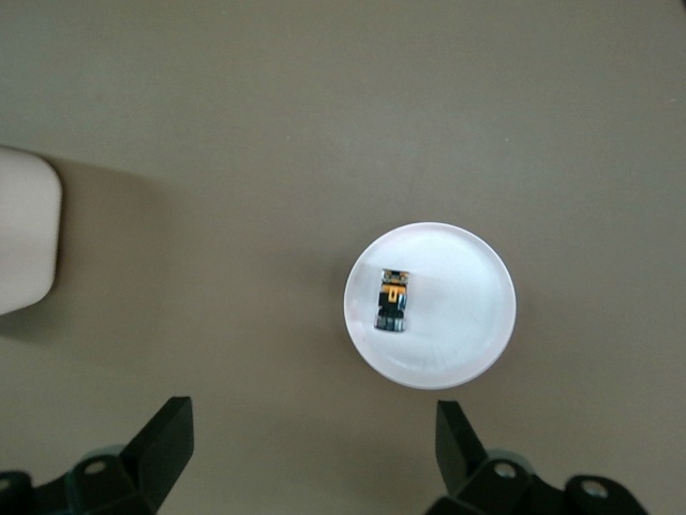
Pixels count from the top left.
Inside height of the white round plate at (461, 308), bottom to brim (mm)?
~12 millimetres.
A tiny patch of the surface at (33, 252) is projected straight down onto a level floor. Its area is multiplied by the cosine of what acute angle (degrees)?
~80 degrees.
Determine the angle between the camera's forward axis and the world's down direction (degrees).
~12 degrees.
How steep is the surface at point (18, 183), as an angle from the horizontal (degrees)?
~74 degrees.
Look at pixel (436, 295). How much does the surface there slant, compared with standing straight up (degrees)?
~89 degrees.
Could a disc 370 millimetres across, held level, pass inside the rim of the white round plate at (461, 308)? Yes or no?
No.
